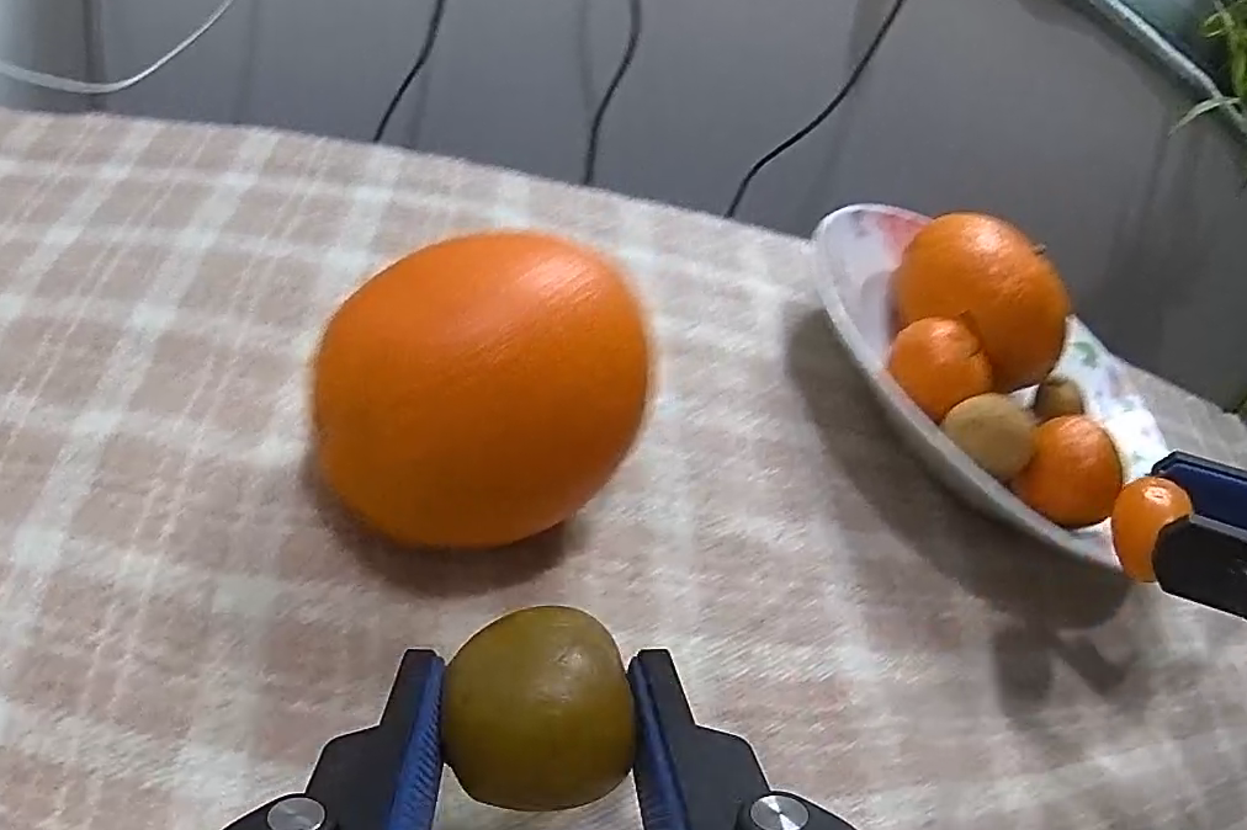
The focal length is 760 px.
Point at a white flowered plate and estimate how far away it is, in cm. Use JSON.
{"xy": [857, 245], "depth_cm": 25.8}
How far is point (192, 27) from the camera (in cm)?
36.5
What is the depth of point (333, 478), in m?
0.146
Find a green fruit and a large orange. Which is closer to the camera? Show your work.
Green fruit: pixel (535, 695), depth ≈ 10.3 cm
Large orange: pixel (479, 384), depth ≈ 13.2 cm
Depths: 10.3 < 13.2
Closer to the camera: green fruit
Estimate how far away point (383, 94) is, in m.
0.416
